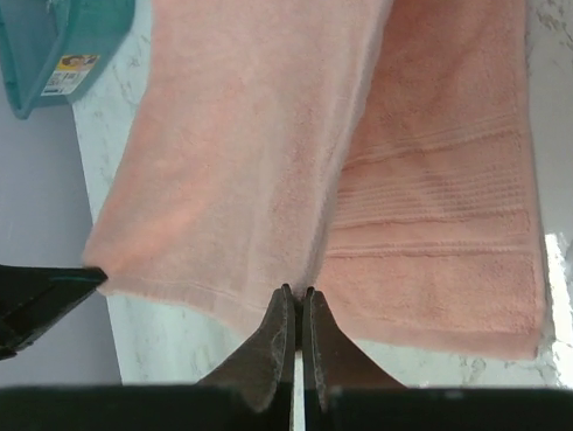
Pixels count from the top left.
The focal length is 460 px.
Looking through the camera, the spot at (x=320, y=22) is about 28 centimetres away.
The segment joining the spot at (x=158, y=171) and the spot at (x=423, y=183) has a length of 20 centimetres.
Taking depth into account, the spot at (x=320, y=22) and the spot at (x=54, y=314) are 31 centimetres apart.
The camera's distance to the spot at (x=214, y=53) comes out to 37 centimetres.
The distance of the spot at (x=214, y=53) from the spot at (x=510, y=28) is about 22 centimetres.
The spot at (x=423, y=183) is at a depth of 28 centimetres.
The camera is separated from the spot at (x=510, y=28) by 23 centimetres.
